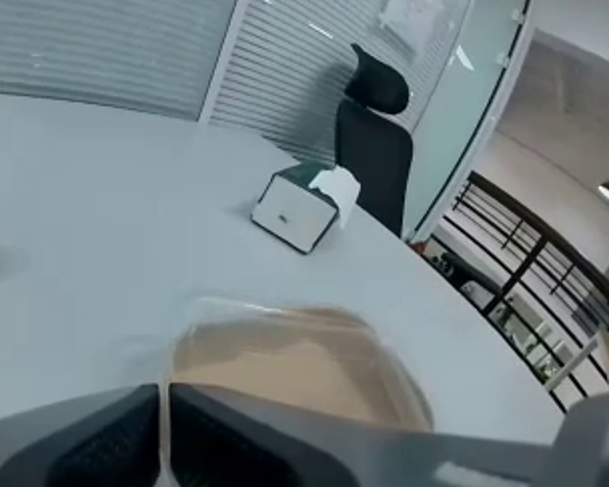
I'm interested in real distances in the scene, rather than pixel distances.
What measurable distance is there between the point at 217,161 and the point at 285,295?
1.094ft

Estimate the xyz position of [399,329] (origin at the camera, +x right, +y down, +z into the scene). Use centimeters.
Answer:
(10.6, 9.1, 34.9)

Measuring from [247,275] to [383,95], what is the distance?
95.3 centimetres

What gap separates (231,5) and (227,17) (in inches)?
1.25

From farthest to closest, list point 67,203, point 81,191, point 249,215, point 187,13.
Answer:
point 187,13 > point 249,215 > point 81,191 > point 67,203

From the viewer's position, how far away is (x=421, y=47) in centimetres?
120.2

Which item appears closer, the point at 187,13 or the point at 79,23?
the point at 79,23

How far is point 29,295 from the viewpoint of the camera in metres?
0.137

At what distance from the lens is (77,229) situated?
20.9 cm

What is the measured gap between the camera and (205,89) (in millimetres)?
720

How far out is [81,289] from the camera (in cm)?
16.7

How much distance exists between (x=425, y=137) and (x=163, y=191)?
63.66 inches

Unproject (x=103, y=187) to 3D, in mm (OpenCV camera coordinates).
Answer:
(-217, -66, 281)

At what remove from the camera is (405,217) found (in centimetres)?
216.5

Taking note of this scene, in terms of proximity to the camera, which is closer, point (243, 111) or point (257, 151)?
point (257, 151)

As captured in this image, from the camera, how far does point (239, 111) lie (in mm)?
836

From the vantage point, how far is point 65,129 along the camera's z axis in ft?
1.162

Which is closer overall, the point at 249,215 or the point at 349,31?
the point at 249,215

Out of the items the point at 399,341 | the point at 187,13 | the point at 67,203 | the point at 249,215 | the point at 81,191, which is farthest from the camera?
the point at 187,13

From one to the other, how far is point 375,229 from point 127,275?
483 mm

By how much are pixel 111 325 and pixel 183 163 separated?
34.4 centimetres

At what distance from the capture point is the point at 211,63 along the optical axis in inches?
27.09

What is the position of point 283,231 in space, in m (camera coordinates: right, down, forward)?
(-0.024, -0.014, 0.370)
